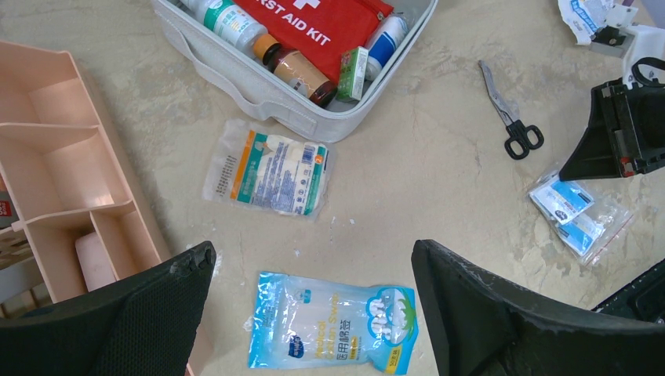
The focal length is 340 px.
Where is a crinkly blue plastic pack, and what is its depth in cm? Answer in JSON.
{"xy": [328, 324], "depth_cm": 34.4}
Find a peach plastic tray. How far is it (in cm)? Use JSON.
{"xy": [65, 168], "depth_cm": 31.4}
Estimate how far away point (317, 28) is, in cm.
39.7
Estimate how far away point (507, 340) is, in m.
0.08
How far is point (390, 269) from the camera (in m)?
0.38
